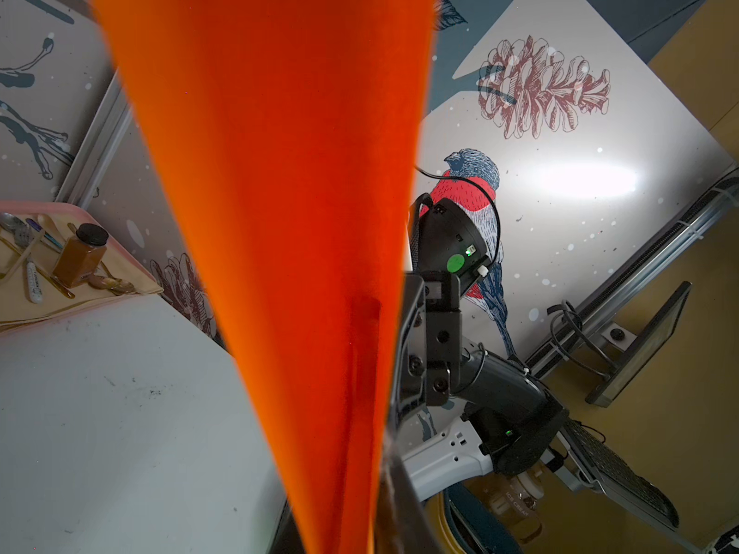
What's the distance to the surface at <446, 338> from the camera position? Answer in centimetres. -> 18.1cm
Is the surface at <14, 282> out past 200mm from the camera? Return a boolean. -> true
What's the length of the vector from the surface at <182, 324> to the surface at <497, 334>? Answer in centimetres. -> 70.0cm
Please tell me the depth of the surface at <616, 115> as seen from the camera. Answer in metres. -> 0.600m
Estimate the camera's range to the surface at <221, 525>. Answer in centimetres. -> 44.1cm
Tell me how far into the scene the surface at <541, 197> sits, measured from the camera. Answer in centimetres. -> 64.5cm
